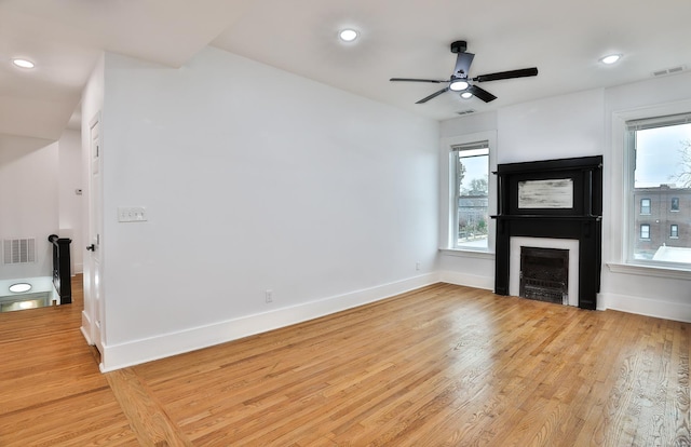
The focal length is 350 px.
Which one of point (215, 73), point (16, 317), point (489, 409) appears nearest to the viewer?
point (489, 409)

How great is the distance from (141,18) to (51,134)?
4.60 metres

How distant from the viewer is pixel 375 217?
197 inches

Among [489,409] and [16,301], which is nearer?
[489,409]

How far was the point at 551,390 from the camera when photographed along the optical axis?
2.51 metres

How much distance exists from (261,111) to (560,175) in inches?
157

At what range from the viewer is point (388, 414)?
7.28 feet

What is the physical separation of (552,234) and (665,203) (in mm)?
1239

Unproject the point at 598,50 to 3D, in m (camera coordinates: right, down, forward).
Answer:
(2.45, -1.67, 3.41)

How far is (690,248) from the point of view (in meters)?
4.10

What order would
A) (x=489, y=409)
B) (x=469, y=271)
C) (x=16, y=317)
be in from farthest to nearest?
(x=469, y=271), (x=16, y=317), (x=489, y=409)

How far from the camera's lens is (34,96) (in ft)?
12.5

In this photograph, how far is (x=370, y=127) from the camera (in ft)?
16.1

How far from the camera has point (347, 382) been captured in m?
2.62

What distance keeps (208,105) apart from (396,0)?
1.86 meters

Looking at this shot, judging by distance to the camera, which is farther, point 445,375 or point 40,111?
point 40,111

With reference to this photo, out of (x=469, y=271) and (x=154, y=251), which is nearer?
(x=154, y=251)

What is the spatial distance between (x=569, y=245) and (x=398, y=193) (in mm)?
2407

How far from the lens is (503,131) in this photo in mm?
5336

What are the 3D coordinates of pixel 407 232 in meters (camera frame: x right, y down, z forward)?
(0.97, 0.14, 5.52)

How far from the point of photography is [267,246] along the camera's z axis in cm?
374

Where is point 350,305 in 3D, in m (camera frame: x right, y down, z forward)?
(0.06, 1.06, 4.60)

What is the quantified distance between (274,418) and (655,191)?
195 inches
